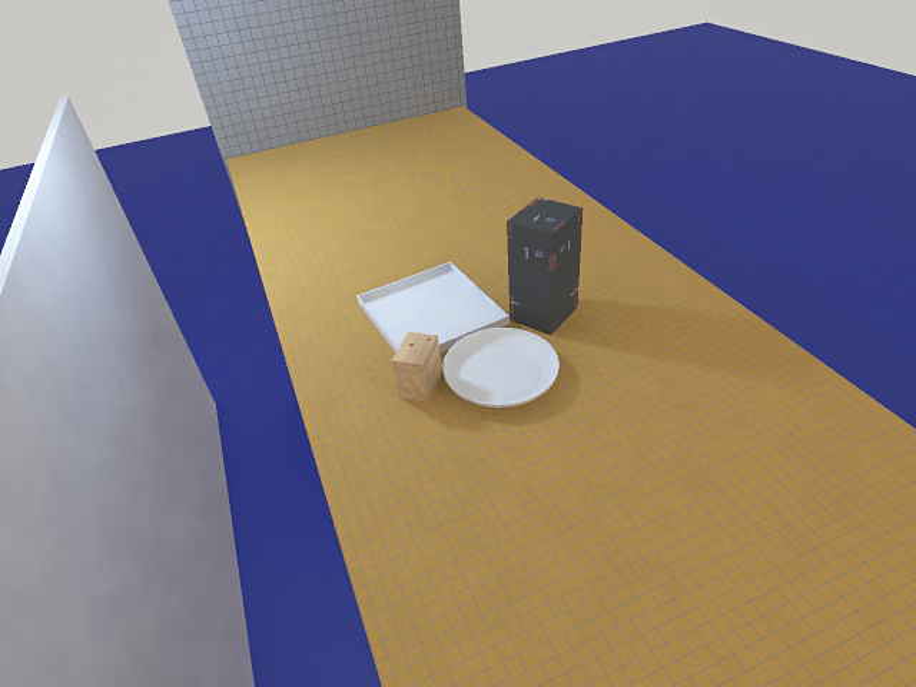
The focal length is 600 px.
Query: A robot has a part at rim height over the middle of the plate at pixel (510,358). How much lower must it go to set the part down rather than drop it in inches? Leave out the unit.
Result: 0.8
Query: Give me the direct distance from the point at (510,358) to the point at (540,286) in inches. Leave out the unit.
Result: 4.9
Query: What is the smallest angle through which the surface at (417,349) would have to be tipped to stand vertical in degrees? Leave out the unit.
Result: 90
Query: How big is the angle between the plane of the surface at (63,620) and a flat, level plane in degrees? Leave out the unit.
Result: 90
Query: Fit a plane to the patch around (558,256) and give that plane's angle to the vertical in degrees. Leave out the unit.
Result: 0
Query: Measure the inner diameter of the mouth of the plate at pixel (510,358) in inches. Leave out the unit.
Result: 7.0
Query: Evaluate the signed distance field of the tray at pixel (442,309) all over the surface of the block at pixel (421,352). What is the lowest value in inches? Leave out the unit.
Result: 0.4
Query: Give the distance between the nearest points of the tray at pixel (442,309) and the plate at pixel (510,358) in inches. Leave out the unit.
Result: 0.5
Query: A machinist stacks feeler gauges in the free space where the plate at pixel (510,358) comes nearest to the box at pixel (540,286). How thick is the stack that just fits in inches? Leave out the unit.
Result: 1.3
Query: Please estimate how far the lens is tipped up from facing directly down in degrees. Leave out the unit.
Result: 51
